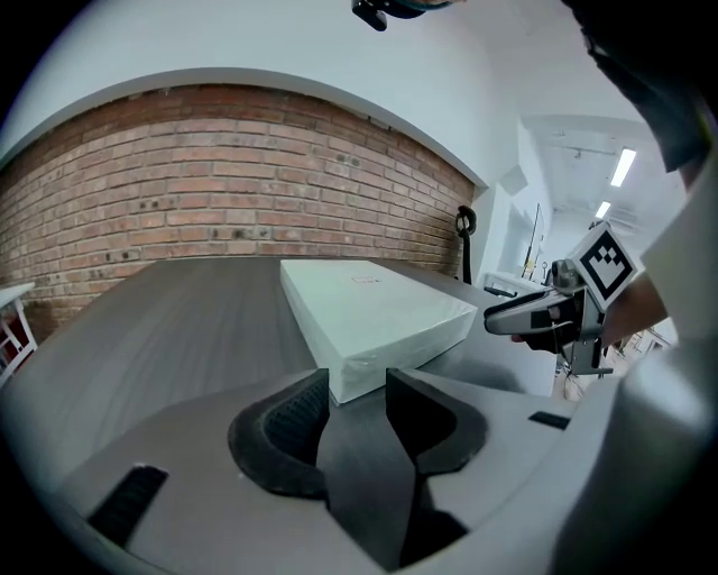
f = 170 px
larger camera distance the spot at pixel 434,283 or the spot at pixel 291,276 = the spot at pixel 434,283
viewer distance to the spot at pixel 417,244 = 102.8 cm
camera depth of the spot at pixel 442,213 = 104.8 cm
